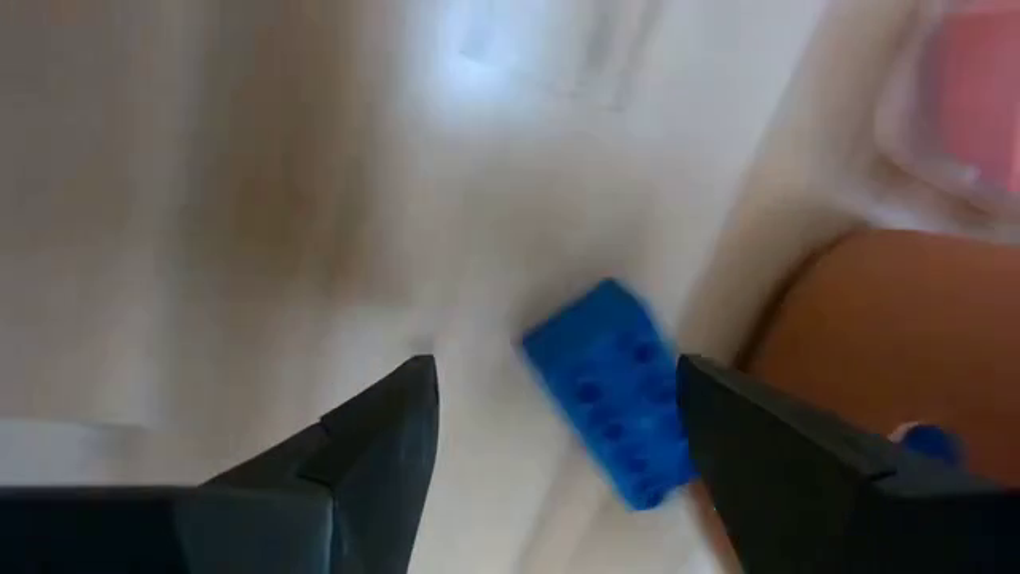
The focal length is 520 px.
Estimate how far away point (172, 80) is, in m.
0.093
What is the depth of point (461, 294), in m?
0.129
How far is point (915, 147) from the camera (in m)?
0.152
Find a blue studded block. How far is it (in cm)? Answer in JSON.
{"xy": [609, 391], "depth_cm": 13.1}
